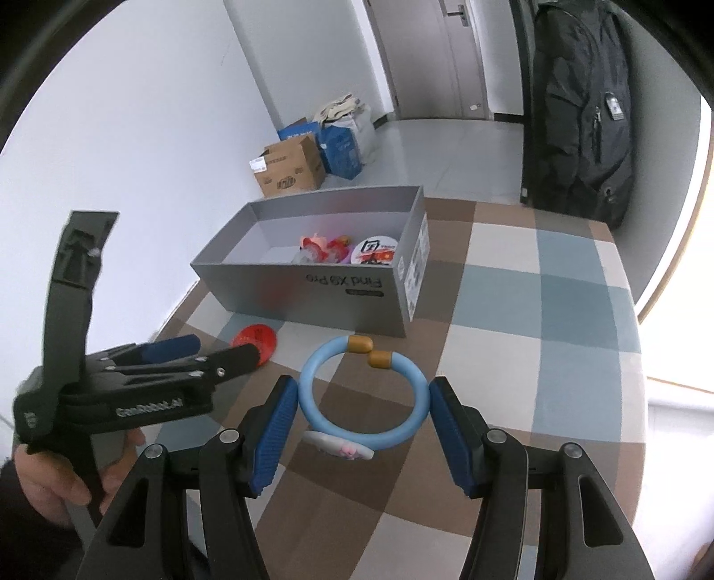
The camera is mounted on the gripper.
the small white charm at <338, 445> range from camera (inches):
3.8
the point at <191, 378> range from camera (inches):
4.0
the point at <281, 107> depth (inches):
43.1
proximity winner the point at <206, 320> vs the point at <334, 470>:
point at <334, 470>
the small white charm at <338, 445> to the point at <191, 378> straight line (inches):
2.8
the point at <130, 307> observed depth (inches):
28.3
